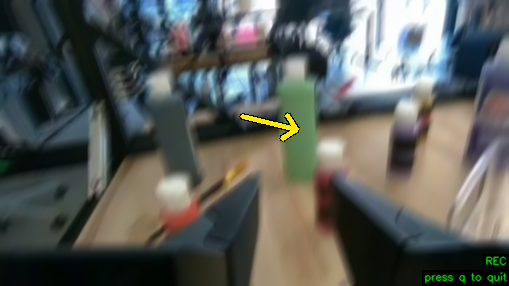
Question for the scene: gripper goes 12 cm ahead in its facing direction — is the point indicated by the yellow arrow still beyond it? yes
